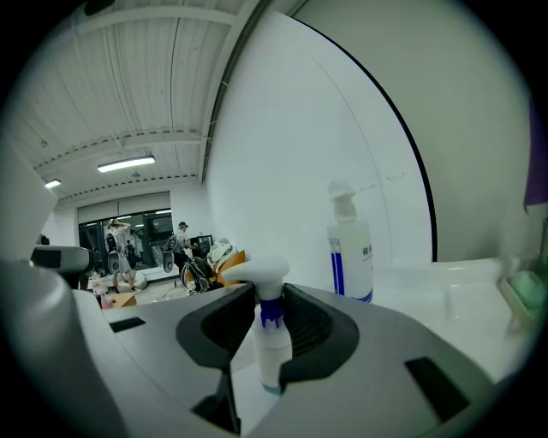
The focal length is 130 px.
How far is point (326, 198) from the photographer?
39.1 cm

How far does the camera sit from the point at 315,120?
363mm

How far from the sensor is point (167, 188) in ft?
10.40

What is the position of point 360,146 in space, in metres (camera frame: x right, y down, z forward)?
(0.235, -0.197, 0.271)

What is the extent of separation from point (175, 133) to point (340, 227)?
9.219ft

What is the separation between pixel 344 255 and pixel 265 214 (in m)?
0.61

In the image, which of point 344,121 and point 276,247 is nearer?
point 344,121

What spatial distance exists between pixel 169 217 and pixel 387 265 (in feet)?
14.86

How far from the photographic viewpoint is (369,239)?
0.15 meters

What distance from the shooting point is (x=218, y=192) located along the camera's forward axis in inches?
74.09

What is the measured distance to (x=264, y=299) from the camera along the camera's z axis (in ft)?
0.34

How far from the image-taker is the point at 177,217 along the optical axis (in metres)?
3.24

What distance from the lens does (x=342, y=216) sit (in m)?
0.16

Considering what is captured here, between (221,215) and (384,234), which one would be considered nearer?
(384,234)

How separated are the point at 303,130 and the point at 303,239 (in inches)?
16.80

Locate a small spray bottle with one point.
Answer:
(271, 342)

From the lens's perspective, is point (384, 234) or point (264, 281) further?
point (384, 234)

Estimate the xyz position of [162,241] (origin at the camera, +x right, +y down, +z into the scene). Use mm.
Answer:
(-3256, 605, 3212)
